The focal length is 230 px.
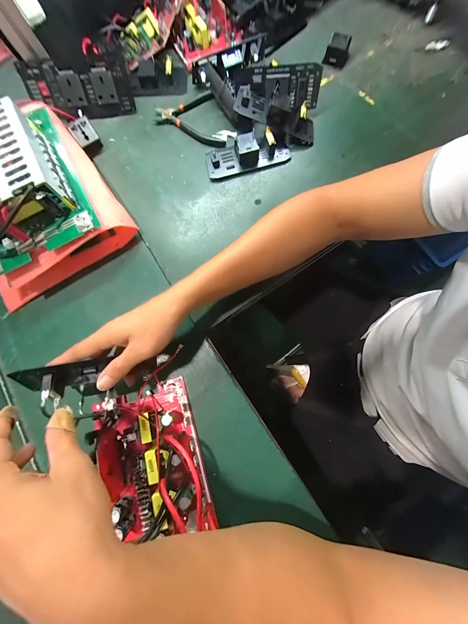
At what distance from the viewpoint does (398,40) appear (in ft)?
1.421

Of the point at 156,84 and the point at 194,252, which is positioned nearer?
the point at 194,252

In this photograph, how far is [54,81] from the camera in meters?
0.401

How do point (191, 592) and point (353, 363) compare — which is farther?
point (353, 363)

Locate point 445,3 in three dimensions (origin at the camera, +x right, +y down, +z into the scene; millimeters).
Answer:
(385, -564, 411)

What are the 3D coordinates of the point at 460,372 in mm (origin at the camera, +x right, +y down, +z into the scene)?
(237, 63, 236)

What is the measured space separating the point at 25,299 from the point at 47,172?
189mm

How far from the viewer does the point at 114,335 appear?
0.816 ft

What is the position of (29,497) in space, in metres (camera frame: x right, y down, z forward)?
(-0.126, 0.114, 0.139)

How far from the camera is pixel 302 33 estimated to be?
442mm

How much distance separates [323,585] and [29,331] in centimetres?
46.6

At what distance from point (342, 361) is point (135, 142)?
1.879 feet

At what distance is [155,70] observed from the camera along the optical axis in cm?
41.6

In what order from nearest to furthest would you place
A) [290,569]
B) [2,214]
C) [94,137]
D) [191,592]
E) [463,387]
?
[191,592]
[290,569]
[463,387]
[2,214]
[94,137]

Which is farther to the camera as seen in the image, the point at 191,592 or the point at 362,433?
the point at 362,433

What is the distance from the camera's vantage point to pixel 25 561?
124 mm

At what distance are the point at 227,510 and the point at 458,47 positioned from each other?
0.840 metres

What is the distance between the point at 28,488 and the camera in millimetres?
142

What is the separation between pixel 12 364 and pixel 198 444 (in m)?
0.299

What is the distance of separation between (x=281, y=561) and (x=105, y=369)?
243 millimetres

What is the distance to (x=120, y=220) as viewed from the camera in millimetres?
338

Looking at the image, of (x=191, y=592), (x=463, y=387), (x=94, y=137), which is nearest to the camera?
(x=191, y=592)

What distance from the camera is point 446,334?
0.233m
